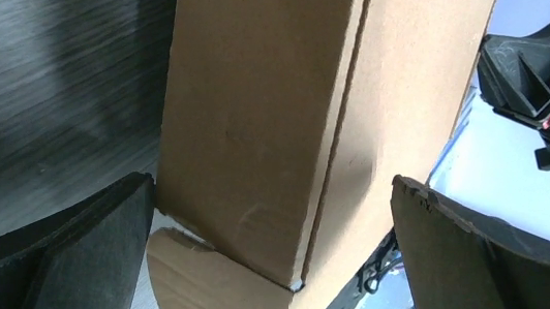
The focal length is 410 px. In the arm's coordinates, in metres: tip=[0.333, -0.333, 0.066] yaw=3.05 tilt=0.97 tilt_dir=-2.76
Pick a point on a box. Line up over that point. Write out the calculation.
Box: at (336, 0)
Spot straight below the gripper: (272, 179)
Gap right in the picture ≈ -0.007 m (as if seen from straight overhead; perspective puts the point's pixel right of the landing spot)
Gap up in the picture ≈ 0.069 m
Picture right, in the arm's axes = (cos(yaw), sin(yaw)) = (cos(3.05), sin(3.05)) = (-0.996, 0.091)
Picture up, in the arm's axes = (-sin(yaw), cos(yaw)) = (-0.091, -0.996)
Move = gap right × picture right + gap up × picture up = -0.007 × (-0.996, 0.091) + 0.069 × (-0.091, -0.996) = (0.001, -0.069) m
Goal = tip + move = (0.333, -0.333) + (0.001, -0.069) = (0.334, -0.402) m
Distance to move = √(0.001² + (-0.069)²) = 0.069 m
Lined up to begin with (within 0.02 m)? 0.069 ≥ 0.02, so no
